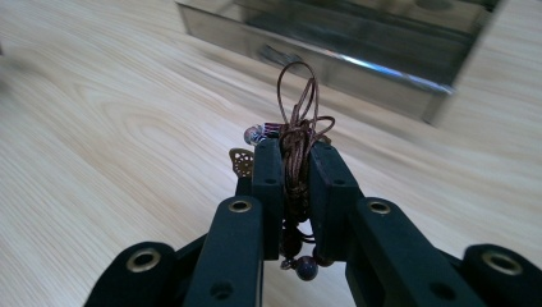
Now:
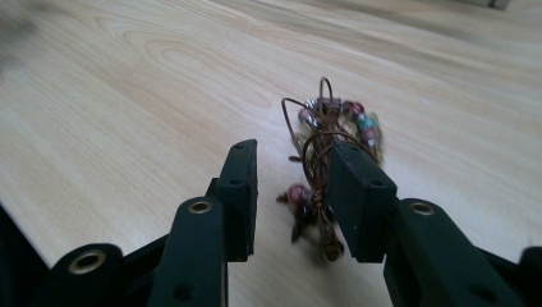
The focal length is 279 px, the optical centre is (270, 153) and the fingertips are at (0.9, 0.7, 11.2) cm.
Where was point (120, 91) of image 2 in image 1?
[92, 164]
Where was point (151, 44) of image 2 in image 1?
[129, 117]
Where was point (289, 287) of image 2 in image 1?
out of view
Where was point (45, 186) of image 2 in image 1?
out of view
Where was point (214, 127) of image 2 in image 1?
[183, 209]
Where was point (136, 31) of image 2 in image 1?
[115, 103]
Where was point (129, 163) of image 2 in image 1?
[93, 244]
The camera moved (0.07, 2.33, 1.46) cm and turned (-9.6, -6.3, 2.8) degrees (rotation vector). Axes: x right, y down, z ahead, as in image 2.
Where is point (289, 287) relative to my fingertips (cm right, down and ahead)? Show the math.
In image 1: out of view, so can't triangulate
Estimated depth ≈ 11.4 cm
Right of the camera = (x - centre x) × depth / focal length = (289 - 270) × 11.4 / 279 = 0.8 cm
Down from the camera = (y - centre y) × depth / focal length = (287 - 153) × 11.4 / 279 = 5.5 cm
Offset = (right, down, depth) - fingertips = (0.8, 5.5, 11.4) - (0.9, 0.7, 11.2) = (-0.1, 4.8, 0.2) cm
Is that point where the fingertips would close? no
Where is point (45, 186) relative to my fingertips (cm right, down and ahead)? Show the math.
In image 1: out of view, so can't triangulate
Estimated depth ≈ 15.9 cm
Right of the camera ≈ -13.0 cm
Down from the camera ≈ 1.9 cm
Offset = (right, down, depth) - fingertips = (-13.0, 1.9, 15.9) - (0.9, 0.7, 11.2) = (-13.9, 1.2, 4.7) cm
Is that point where the fingertips would close? no
